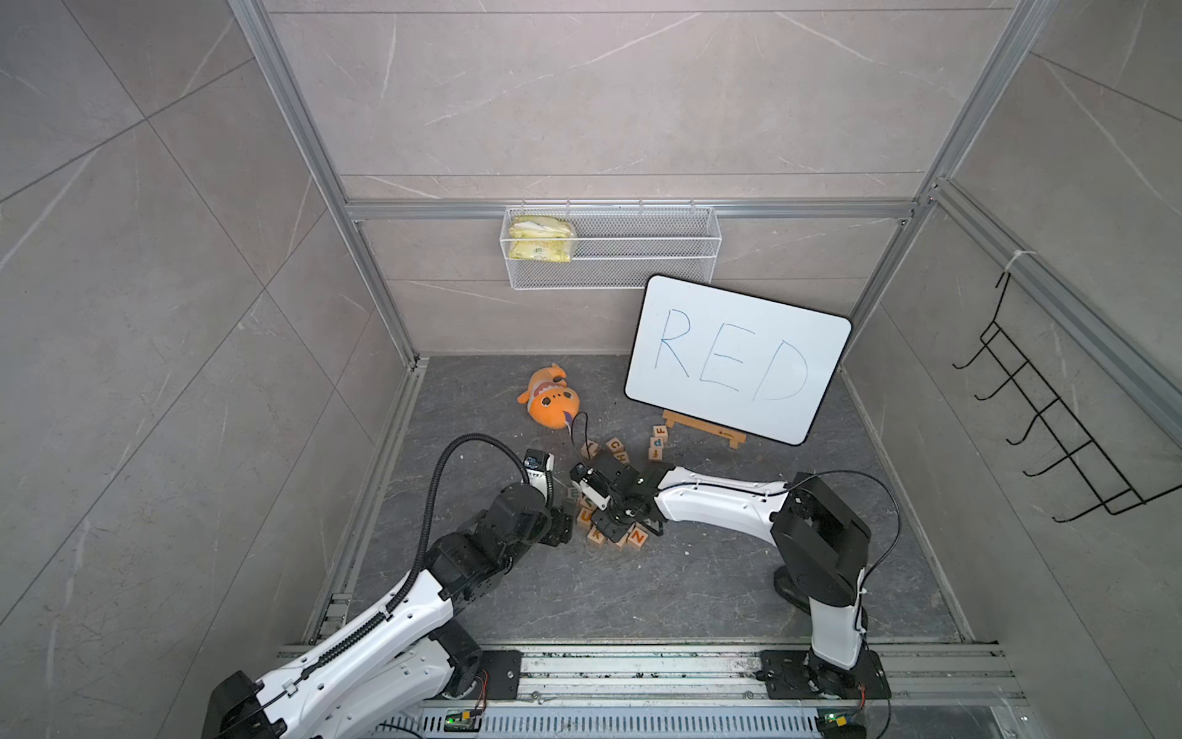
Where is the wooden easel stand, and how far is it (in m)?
(735, 438), 1.014 m
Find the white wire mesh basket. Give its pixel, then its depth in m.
(567, 245), 0.894 m
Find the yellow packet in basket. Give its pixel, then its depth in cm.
(546, 239), 89.4 cm
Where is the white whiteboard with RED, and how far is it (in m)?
(701, 352), 0.973 m
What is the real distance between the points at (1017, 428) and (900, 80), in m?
0.628
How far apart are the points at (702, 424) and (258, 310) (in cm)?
86.7
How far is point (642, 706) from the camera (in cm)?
72.8
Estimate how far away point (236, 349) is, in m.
0.684
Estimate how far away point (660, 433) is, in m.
1.039
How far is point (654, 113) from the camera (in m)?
0.808
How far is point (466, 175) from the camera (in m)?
0.895
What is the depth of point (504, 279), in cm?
94.3
